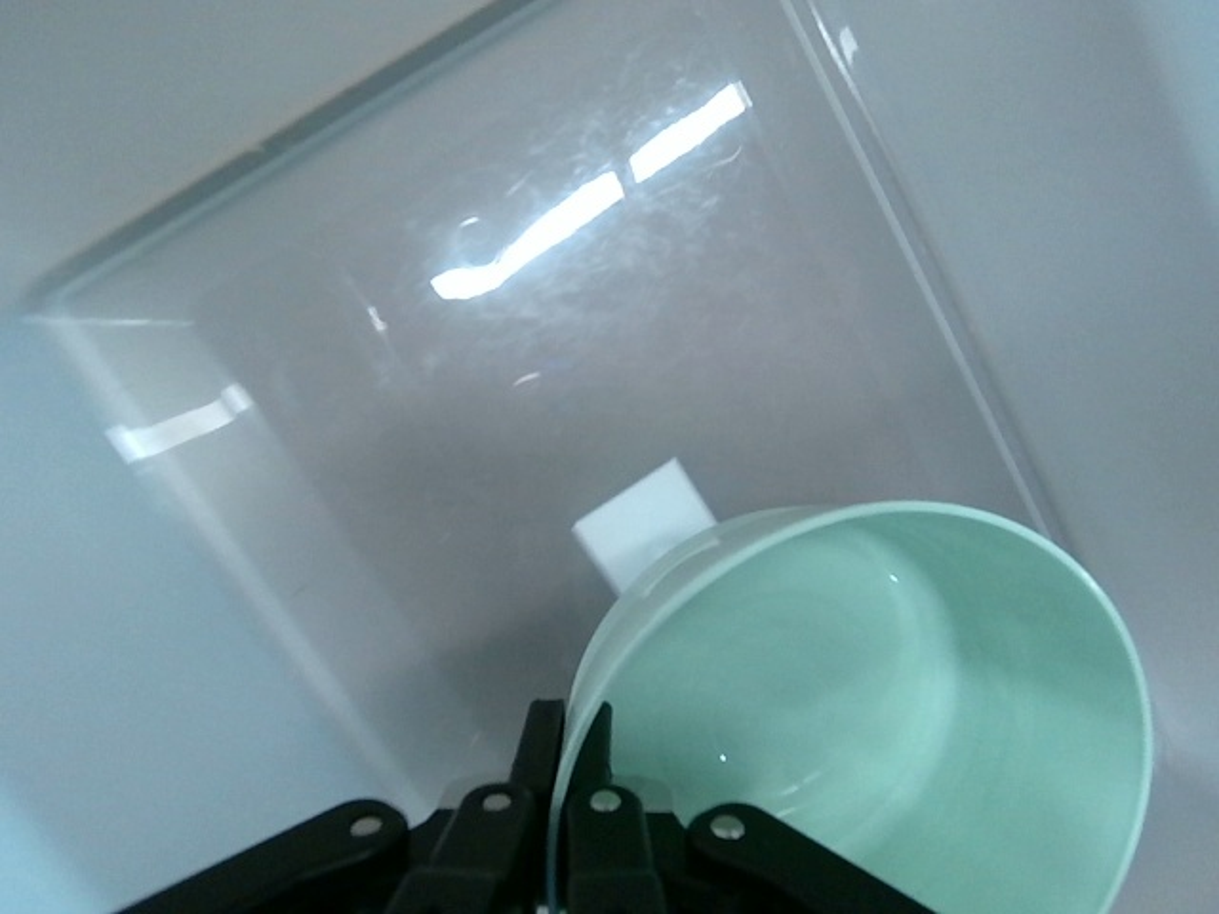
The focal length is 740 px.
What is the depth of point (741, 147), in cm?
19.4
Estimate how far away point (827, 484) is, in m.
0.213
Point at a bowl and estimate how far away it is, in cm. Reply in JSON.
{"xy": [896, 707], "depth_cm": 18.5}
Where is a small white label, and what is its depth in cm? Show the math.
Location: (639, 515)
Edge pixels: (593, 561), (698, 492)
Apparent size = √((698 − 593)² + (561 − 492)²) = 126 px
Physical size ≈ 3.6 cm
Depth = focal length × physical size / apparent size = 740 × 3.6 / 126 = 21.1 cm
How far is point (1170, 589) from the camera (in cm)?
22.7
